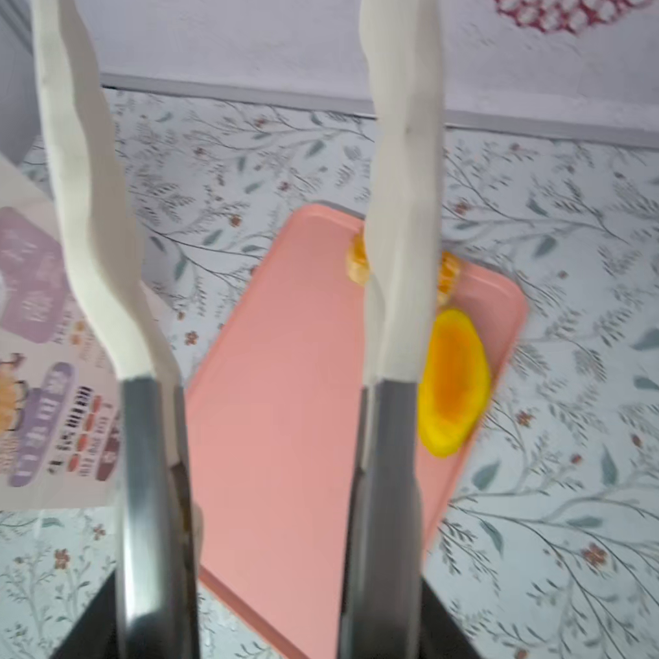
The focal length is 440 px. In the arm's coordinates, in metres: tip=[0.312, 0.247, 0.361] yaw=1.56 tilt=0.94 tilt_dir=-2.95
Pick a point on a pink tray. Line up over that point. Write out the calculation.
Pink tray: at (273, 395)
Spot straight below the gripper: (366, 534)
Offset right in the image ≈ -0.081 m
Offset up in the image ≈ 0.123 m
Image right, in the arm's axes = (cos(yaw), sin(yaw)) = (cos(1.56), sin(1.56)) = (0.011, 1.000)
Image up, in the arm's axes = (-sin(yaw), cos(yaw)) = (-1.000, 0.011)
Move = offset right * image right + offset up * image up = -0.081 * (0.011, 1.000) + 0.123 * (-1.000, 0.011) = (-0.124, -0.080) m
Target = tip + move = (0.312, 0.247) + (-0.124, -0.080) = (0.188, 0.167) m
Distance to move = sqrt((-0.124)^2 + (-0.080)^2) = 0.148 m
Lined up to begin with (within 0.02 m)? 0.148 >= 0.02, so no
